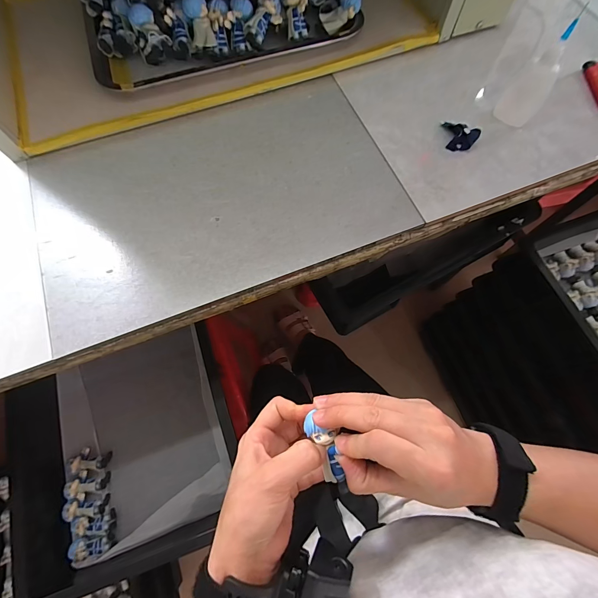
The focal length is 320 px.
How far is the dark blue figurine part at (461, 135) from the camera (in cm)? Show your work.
Opposite edges: (444, 129), (480, 129)
Real span ≈ 4.3 cm
Apparent span = 480 − 444 = 36 px
Distance = focal length × real span ÷ apparent span = 320 × 4.3 ÷ 36 = 38.2 cm
